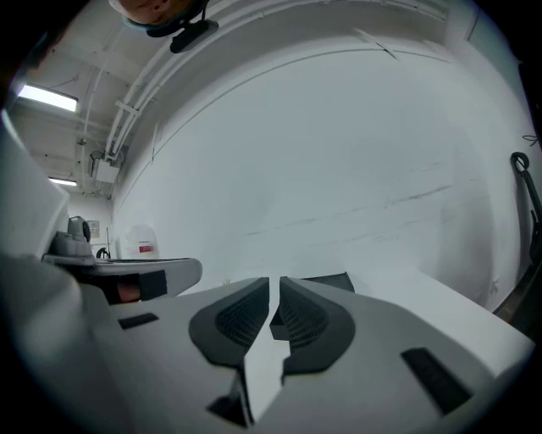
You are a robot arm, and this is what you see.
Operator: What distance is the spot at (x=346, y=179) from the camera at?
Options: 44.7 cm | 20.5 cm | 97.4 cm | 212.2 cm
Robot: 44.7 cm
Operator: What's the distance to the black box at (x=329, y=278) from the camera position?
Options: 10.6 cm | 89.4 cm | 21.6 cm | 43.9 cm
Robot: 43.9 cm
Operator: Say whether the spot at (x=251, y=214) sits closer to the lens than the spot at (x=174, y=172) does.
Options: Yes | No
Robot: Yes
Operator: Camera-to-spot at (x=351, y=156) range?
Options: 29.7 cm | 43.9 cm
Robot: 43.9 cm
